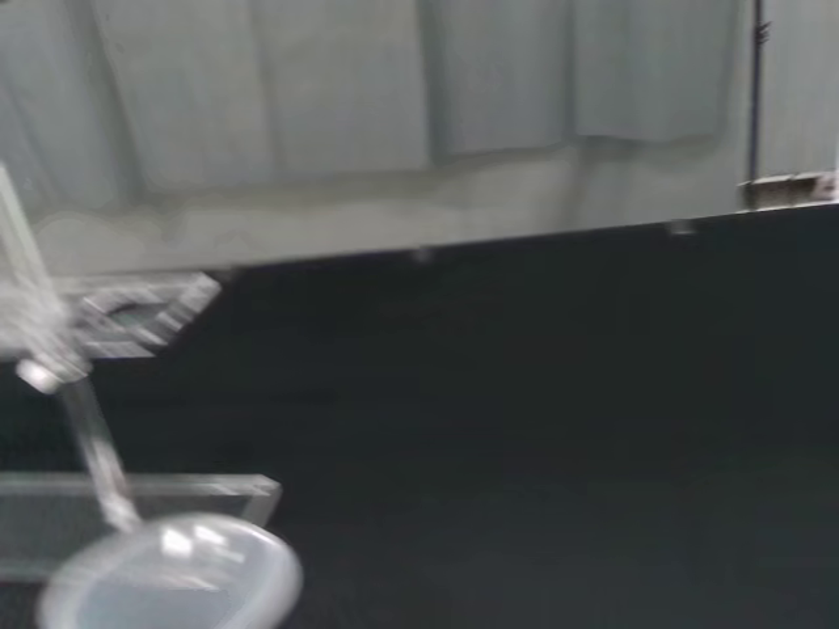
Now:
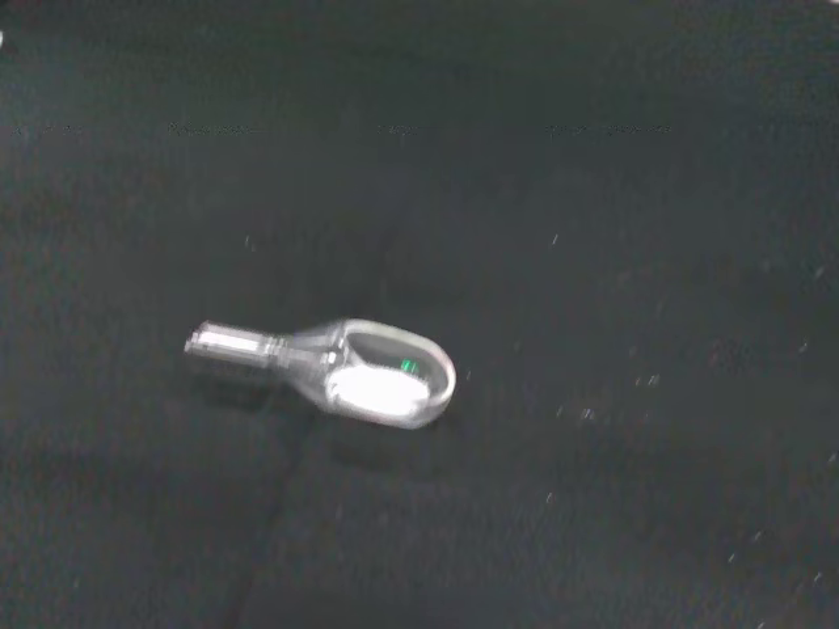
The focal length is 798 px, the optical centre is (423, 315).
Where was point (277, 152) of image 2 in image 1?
[563, 535]
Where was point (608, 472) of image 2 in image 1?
out of view
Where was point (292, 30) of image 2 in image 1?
[490, 381]
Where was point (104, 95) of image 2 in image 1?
[384, 509]
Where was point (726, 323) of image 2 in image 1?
out of view
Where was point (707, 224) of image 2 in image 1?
out of view
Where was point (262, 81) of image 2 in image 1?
[500, 450]
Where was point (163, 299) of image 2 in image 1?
out of view
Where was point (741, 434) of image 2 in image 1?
out of view
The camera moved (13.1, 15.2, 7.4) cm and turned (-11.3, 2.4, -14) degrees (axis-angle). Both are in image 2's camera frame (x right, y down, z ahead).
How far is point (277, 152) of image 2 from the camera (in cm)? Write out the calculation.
Match in image 1: (563, 535)
Lens distortion: small
Corrected for the turn = (563, 535) rotated by (11.3, -2.4, 14) degrees = (488, 395)
Shift in y = 395 - 152 = 243 px
Pixels from centre = 395 - 315 = 80 px
Depth = (focal length × move down - pixels from centre × move ahead) / shift = (798 × 15.2 - 80 × 7.4) / 243 = (12129.6 - 592) / 243 = 11537.6 / 243 = 47.5 cm
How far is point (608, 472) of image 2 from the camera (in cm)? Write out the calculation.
Match in image 1: out of view, so can't triangulate
Depth by eye ≈ 30.7 cm
